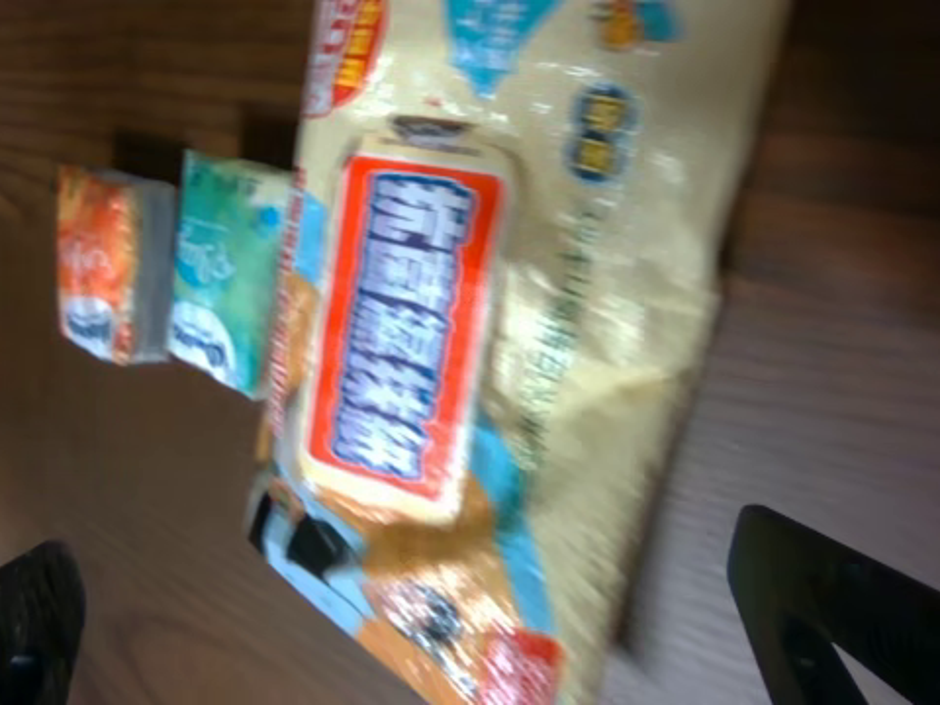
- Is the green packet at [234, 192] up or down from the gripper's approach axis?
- Up.
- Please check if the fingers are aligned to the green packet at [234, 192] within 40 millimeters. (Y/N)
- N.
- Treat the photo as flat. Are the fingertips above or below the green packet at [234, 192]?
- Below.
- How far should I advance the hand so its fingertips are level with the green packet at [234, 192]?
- 129 millimeters.
